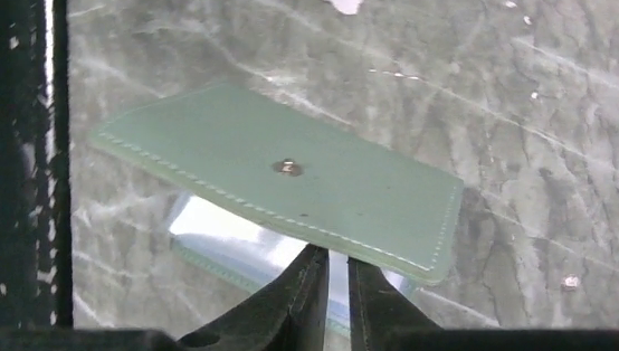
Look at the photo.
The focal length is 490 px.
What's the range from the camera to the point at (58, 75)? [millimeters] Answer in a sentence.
Along the camera's viewing axis, the point at (58, 75) is 236mm out.
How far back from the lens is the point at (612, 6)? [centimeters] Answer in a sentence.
The z-distance from the camera to the point at (612, 6) is 17.3cm.
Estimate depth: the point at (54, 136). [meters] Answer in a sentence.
In camera coordinates, the point at (54, 136) has a depth of 0.238m.
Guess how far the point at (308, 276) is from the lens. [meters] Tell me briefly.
The depth of the point at (308, 276) is 0.109m.
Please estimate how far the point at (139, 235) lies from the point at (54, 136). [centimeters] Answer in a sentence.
From the point at (139, 235) to the point at (54, 136) it is 6.2cm.
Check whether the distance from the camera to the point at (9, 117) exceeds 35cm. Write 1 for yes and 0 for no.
0
